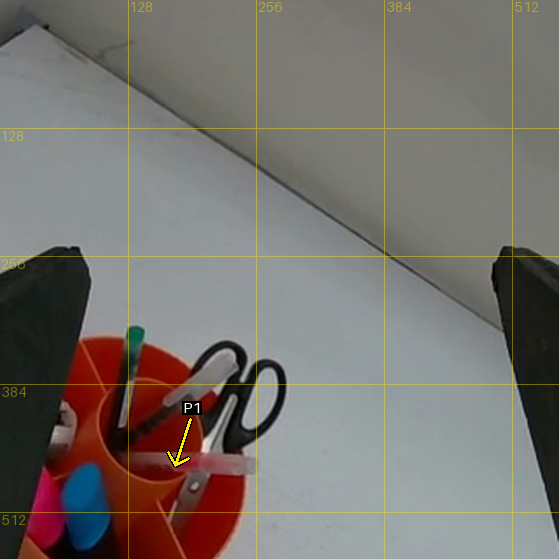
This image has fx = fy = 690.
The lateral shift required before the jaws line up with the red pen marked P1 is 0.069 metres to the left.
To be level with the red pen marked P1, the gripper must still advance 0.030 metres.
